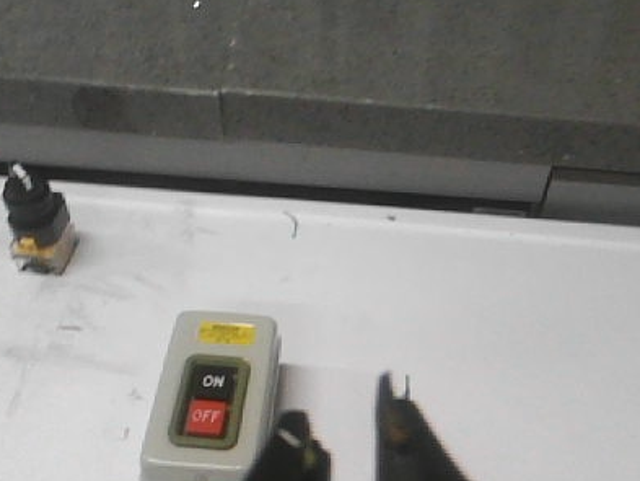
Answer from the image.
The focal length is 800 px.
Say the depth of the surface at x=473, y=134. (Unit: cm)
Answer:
Its depth is about 51.2cm.
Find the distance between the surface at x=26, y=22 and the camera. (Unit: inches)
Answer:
The camera is 21.9in from the surface at x=26, y=22.
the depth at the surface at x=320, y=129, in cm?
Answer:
It's roughly 52.2cm from the lens.
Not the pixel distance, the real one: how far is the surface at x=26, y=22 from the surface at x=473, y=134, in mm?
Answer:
Just about 312mm.
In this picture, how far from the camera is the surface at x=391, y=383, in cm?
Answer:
I'd say 46.7cm.
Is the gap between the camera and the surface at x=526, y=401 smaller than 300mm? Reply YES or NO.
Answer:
NO
